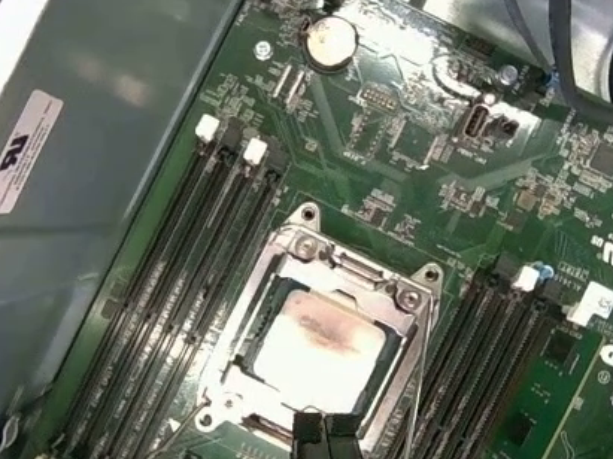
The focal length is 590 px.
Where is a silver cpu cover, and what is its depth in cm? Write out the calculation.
Location: (327, 328)
Endpoints: (275, 437), (365, 256)
Size in pixels = sqrt((365 - 275)**2 + (437 - 256)**2) = 202 px
Real size ~ 8.0 cm
Distance = focal length * real size / size in pixels = 590 * 8.0 / 202 = 23.4 cm
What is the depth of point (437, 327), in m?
0.240
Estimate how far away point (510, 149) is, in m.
0.242
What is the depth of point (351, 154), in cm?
24.2
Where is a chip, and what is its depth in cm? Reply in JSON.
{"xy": [609, 160], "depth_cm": 24.1}
